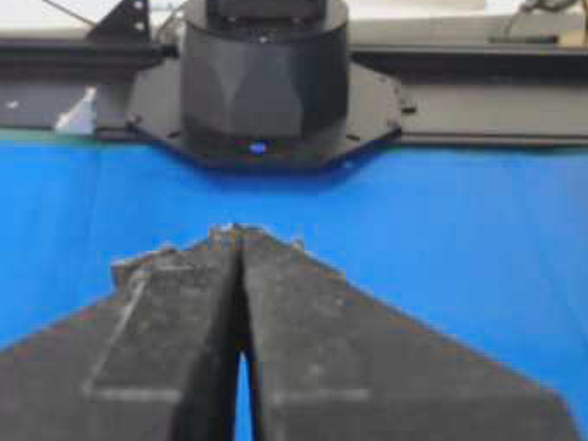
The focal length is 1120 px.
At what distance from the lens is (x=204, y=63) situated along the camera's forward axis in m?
0.78

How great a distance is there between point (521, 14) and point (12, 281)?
0.67m

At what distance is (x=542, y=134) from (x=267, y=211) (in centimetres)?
24.0

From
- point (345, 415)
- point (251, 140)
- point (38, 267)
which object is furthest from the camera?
point (251, 140)

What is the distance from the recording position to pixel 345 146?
78.9 centimetres

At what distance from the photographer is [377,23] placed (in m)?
1.12

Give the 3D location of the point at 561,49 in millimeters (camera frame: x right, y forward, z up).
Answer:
(227, 965, 146)

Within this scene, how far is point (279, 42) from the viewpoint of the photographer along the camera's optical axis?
0.76m

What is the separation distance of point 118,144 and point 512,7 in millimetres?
523

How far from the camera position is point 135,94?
844mm

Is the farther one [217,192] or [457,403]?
[217,192]

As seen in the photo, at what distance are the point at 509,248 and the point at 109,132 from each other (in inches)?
11.83

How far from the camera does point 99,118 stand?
838 mm

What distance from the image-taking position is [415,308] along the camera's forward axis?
654mm

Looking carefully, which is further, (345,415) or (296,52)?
(296,52)

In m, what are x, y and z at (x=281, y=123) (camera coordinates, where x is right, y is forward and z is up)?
(-0.009, 0.788, 0.068)

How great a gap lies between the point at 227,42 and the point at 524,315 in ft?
0.89

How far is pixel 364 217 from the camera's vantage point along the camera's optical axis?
0.74 m

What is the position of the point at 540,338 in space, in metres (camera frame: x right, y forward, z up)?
(0.138, 0.634, -0.066)

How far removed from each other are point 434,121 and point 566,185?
0.12m

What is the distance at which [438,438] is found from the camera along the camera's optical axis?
74mm

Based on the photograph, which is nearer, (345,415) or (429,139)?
(345,415)

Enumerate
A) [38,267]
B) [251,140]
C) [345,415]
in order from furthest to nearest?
[251,140], [38,267], [345,415]
